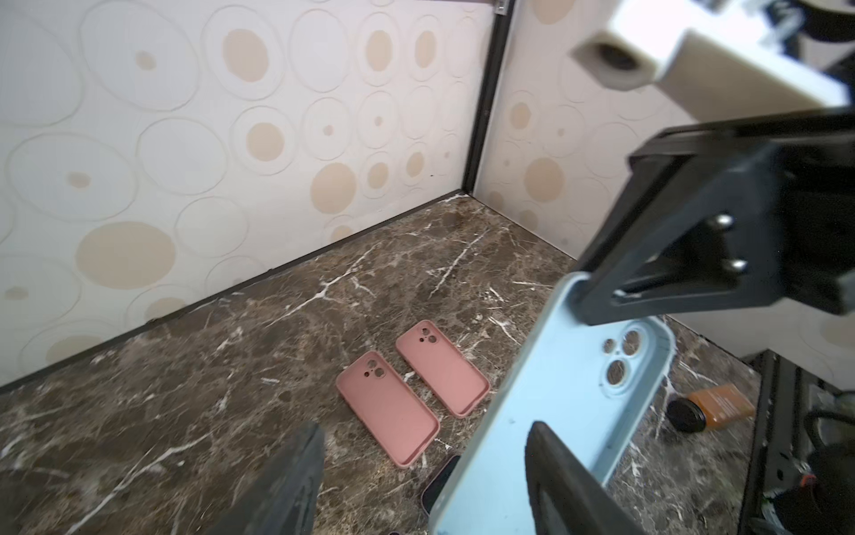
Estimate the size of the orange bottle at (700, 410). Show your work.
Real span ≈ 11.3 cm
Endpoints: (668, 419), (749, 399)
Span in pixels = √((749 - 668)² + (419 - 399)²) = 83 px
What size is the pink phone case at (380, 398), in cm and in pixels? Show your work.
Real span ≈ 15.0 cm
Endpoints: (352, 364), (423, 450)
Span in pixels = √((423 - 352)² + (450 - 364)²) = 112 px
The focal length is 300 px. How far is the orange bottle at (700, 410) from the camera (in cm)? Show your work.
Depth = focal length × real span / span in pixels = 300 × 11.3 / 83 = 40.8 cm
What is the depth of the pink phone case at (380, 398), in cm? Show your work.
Depth = focal length × real span / span in pixels = 300 × 15.0 / 112 = 40.2 cm
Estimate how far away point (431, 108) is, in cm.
68.8
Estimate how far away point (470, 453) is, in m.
0.150
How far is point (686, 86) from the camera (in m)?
0.129
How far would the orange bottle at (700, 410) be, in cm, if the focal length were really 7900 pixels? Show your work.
Depth = focal length × real span / span in pixels = 7900 × 11.3 / 83 = 1075.5 cm
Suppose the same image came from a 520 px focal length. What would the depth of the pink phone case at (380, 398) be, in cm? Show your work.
Depth = focal length × real span / span in pixels = 520 × 15.0 / 112 = 69.6 cm
